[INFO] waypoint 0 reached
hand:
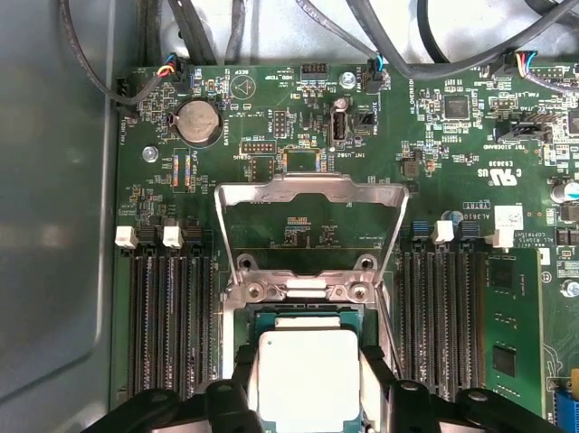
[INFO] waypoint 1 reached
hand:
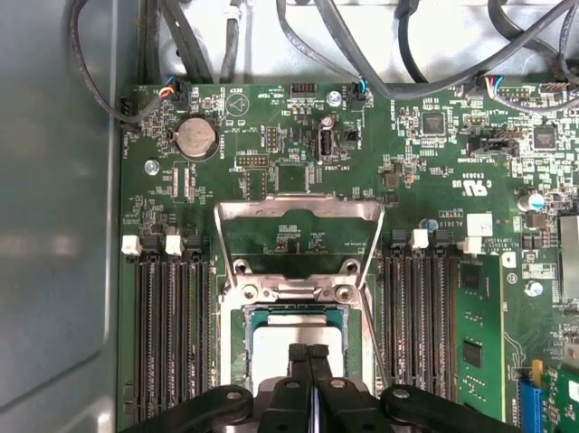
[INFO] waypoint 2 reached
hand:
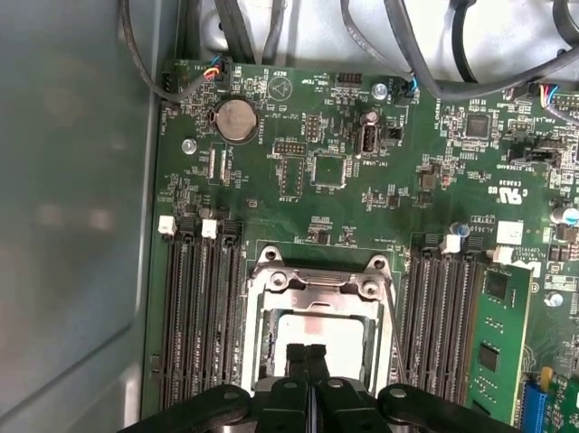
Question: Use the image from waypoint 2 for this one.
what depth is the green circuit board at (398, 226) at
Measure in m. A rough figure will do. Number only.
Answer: 0.18

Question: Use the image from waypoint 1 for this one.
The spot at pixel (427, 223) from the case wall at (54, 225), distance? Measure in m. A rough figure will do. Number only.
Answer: 0.16

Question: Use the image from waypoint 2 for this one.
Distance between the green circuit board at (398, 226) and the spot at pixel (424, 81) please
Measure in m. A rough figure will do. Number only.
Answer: 0.07

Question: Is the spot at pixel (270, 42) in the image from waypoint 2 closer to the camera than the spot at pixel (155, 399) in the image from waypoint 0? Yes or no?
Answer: no

